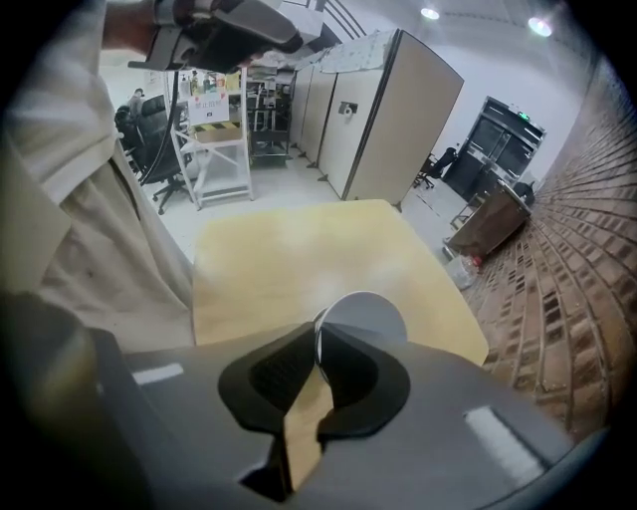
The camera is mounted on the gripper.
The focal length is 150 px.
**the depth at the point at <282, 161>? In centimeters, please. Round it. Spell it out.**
Two hundred one centimetres

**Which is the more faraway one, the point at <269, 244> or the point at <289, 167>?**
The point at <289, 167>

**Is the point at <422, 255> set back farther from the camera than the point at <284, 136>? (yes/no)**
No

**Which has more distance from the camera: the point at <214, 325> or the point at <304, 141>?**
The point at <304, 141>

